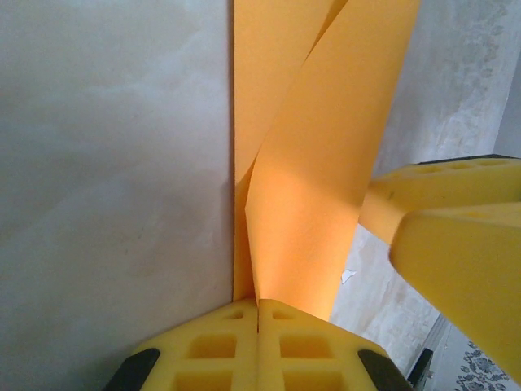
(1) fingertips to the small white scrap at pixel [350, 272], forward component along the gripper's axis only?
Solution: 0.050 meters from the fingertips.
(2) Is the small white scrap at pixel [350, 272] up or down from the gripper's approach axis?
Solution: You'd move down.
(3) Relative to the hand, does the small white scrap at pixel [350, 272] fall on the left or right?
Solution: right
